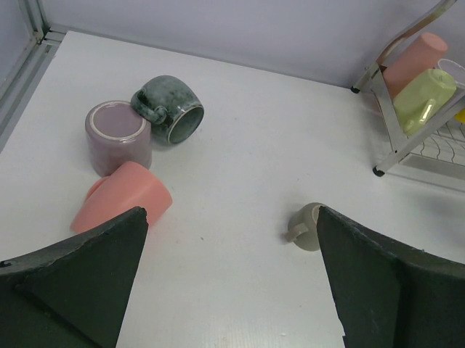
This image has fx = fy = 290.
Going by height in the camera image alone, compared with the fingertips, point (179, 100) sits higher.
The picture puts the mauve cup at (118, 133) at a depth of 14.2 inches.
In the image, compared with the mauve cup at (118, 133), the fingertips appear lower.
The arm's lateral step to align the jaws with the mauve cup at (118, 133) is 5.8 inches left.
